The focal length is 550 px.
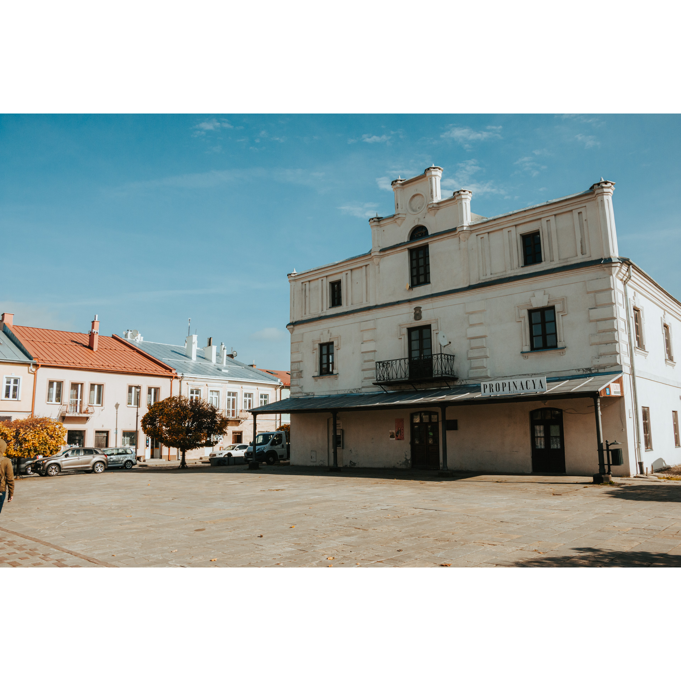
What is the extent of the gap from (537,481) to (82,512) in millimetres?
13318

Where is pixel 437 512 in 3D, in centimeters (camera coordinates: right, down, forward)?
(201, 358, 1149)

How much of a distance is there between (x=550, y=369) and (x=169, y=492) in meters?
13.9

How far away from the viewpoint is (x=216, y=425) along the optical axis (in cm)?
3070

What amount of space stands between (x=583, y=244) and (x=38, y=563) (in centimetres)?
1902

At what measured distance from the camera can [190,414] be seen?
29.9 m

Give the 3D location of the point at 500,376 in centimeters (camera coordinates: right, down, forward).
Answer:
(625, 139, 2156)

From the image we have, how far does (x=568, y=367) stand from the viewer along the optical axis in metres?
19.8

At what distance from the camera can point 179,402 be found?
30.2 metres

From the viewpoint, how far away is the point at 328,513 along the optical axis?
11.6 m

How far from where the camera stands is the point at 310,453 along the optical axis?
2830 cm

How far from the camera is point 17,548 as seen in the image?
838cm

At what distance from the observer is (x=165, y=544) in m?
8.45

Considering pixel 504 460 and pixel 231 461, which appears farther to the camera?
pixel 231 461

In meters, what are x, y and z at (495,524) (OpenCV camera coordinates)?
(2.74, 3.25, 9.79)

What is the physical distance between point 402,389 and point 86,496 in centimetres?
1327

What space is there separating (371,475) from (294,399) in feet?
26.3

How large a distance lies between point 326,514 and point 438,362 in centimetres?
1271

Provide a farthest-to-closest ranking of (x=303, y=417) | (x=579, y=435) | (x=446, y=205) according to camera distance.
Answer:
1. (x=303, y=417)
2. (x=446, y=205)
3. (x=579, y=435)

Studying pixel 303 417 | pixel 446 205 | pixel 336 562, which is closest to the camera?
pixel 336 562

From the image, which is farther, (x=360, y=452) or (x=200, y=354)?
(x=200, y=354)

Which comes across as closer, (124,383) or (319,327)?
(319,327)

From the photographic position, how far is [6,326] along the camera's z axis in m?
38.0
